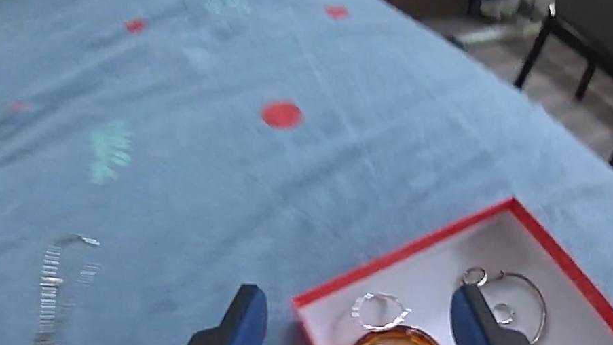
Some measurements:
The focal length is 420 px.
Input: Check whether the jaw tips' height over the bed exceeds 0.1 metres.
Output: yes
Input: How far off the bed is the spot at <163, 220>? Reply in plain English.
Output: Its height is 0.000 metres.
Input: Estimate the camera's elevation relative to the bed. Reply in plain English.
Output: The camera is at 0.283 metres.
